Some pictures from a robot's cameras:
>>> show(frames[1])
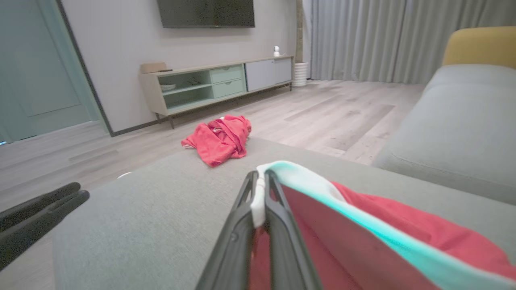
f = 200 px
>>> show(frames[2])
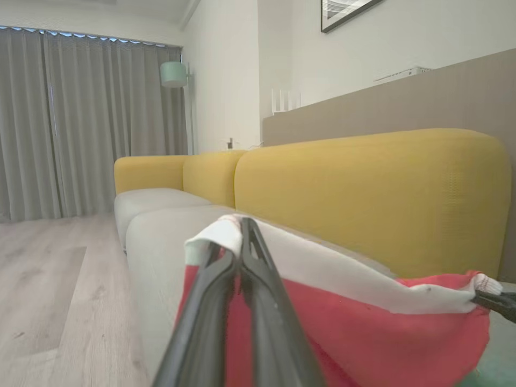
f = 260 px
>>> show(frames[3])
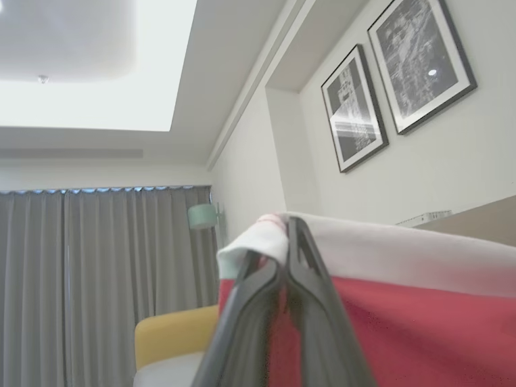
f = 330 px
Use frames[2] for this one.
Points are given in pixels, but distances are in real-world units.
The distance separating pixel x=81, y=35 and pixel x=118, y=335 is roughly 334 centimeters.
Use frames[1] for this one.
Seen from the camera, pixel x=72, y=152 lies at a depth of 166 centimeters.
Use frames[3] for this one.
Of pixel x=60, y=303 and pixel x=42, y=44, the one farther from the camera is pixel x=60, y=303.
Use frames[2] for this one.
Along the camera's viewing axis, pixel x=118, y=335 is 86 centimeters out.
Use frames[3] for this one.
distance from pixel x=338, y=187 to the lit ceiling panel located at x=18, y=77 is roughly 239 centimeters
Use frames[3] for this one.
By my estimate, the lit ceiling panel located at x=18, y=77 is 243 centimeters from the camera.
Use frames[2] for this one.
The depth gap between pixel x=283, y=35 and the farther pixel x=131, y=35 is 116 centimeters.
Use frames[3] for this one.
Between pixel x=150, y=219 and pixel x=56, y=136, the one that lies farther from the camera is pixel x=150, y=219.
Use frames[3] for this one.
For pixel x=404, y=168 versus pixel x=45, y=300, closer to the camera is pixel x=404, y=168.
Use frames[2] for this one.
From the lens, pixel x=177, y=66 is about 280 centimeters away.
